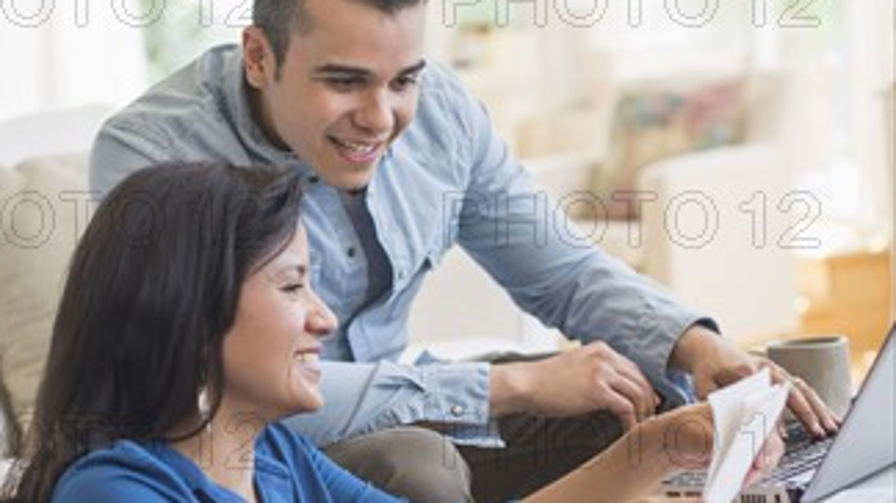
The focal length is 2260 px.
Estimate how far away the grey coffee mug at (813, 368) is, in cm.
231.6
